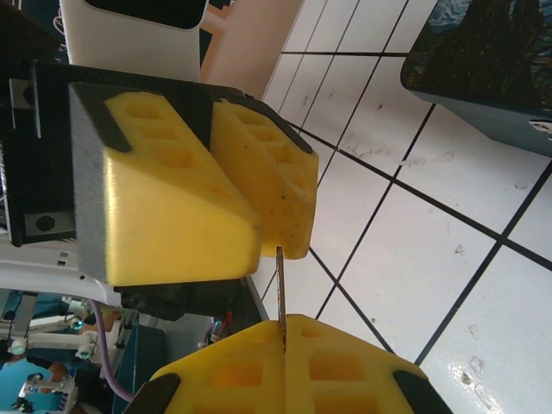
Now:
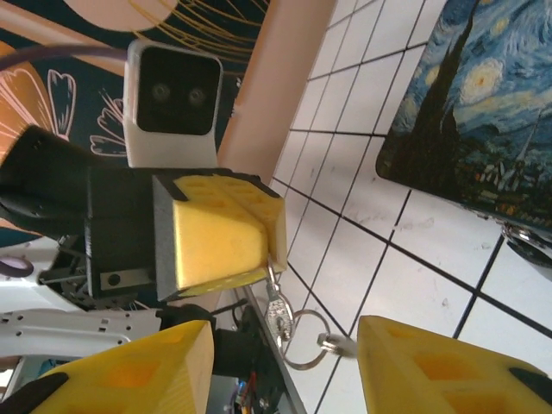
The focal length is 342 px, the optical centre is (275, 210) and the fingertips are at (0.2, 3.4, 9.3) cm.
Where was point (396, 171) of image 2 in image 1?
[432, 78]
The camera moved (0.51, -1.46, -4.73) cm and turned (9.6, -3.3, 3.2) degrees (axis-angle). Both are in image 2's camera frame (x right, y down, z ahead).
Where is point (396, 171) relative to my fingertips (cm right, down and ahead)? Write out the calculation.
Same point in image 1: (432, 78)
Lens distortion: small
Corrected for the turn = (432, 78) rotated by (-9.6, 3.3, -3.2) degrees = (442, 129)
Parallax in x = 442 - 396 = 46 px
Pixels from centre = 442 - 275 = 167 px
Depth = (focal length * move right - pixels from centre * move ahead) / parallax = (342 * 0.51 - 167 * (-4.73)) / 46 = (174.42 - (-789.91)) / 46 = 964.33 / 46 = 21.0 cm
Right of the camera = (x - centre x) * depth / focal length = (396 - 275) * 21.0 / 342 = 7.4 cm
Down from the camera = (y - centre y) * depth / focal length = (171 - 210) * 21.0 / 342 = -2.4 cm
From the fingertips = (right, down, depth) - fingertips = (7.4, -2.4, 21.0) - (0.2, 3.4, 9.3) = (7.2, -5.8, 11.7) cm
Would closing now pinch that exact spot? no
